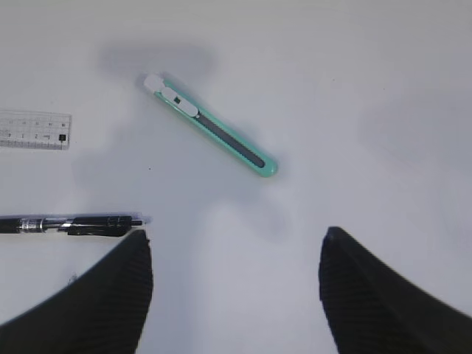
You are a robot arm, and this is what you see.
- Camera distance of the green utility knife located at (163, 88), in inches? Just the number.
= 11
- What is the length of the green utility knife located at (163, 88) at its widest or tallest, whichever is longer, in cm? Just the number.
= 13
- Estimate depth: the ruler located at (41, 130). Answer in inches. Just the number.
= 12
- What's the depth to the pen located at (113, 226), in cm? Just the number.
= 28
